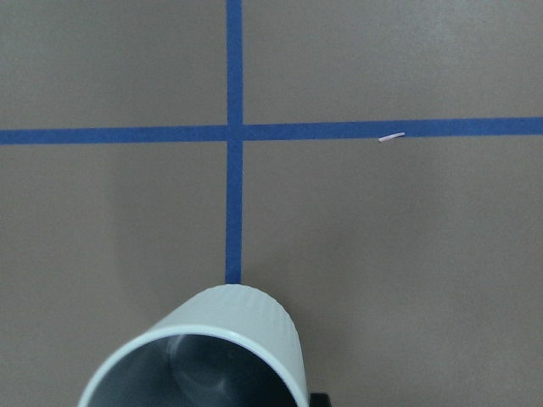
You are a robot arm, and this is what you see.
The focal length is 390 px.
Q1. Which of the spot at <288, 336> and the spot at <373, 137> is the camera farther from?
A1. The spot at <373, 137>.

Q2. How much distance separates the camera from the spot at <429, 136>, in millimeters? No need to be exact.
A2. 227 mm.

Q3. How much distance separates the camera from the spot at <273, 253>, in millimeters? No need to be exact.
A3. 236 mm.

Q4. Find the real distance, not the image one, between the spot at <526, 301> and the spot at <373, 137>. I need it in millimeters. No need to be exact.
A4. 124 mm.

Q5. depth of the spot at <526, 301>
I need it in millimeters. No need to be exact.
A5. 217 mm.

